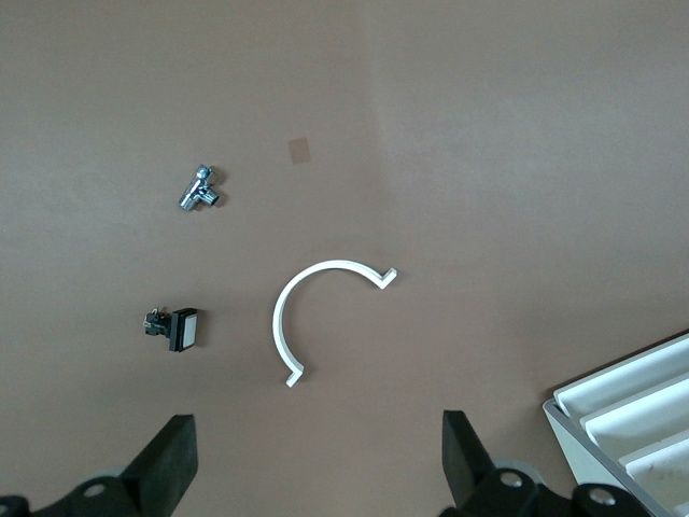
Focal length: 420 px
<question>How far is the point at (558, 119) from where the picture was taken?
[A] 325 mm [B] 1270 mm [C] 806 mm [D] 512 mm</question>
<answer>D</answer>
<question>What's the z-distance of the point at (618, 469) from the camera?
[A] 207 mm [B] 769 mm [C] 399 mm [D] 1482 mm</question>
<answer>C</answer>
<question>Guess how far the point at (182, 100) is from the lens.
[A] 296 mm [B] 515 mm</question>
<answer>B</answer>
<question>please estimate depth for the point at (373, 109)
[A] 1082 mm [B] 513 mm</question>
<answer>B</answer>
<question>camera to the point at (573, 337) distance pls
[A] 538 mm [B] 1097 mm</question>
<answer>A</answer>
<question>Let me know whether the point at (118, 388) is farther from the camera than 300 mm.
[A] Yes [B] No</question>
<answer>A</answer>
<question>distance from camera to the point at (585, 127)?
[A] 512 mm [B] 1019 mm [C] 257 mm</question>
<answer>A</answer>
